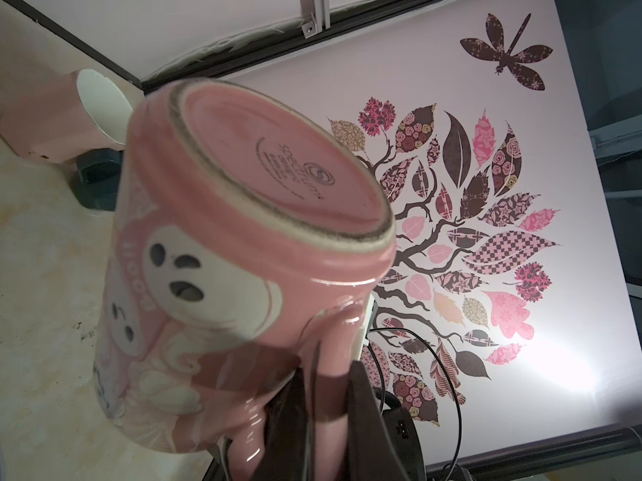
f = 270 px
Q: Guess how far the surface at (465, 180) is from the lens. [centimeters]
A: Roughly 63.9 centimeters.
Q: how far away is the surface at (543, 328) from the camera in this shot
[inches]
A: Close to 25.5 inches.
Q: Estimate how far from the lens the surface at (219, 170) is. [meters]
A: About 0.063 meters.
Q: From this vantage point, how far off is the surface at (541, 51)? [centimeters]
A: About 60.6 centimeters.
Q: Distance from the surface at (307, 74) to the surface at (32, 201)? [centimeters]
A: About 56.5 centimeters, straight-line.
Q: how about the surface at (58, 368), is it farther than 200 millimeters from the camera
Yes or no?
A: Yes.
